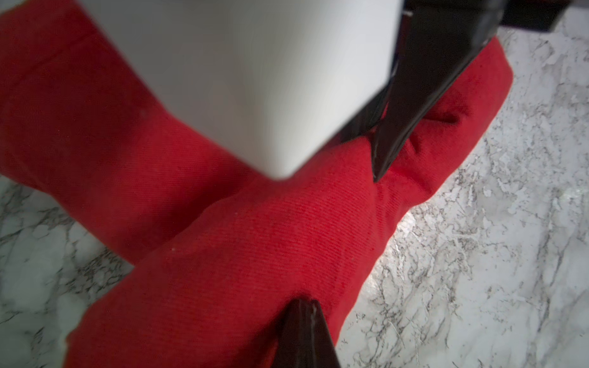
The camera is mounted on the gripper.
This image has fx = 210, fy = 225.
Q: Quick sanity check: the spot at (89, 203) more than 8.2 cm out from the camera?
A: Yep.
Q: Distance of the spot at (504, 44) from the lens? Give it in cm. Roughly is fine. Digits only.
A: 18
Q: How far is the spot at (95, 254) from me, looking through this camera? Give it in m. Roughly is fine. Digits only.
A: 0.16
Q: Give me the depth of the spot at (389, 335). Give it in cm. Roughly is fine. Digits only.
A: 17
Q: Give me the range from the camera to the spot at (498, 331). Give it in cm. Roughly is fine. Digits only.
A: 18
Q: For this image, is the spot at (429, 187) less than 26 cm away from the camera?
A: Yep.
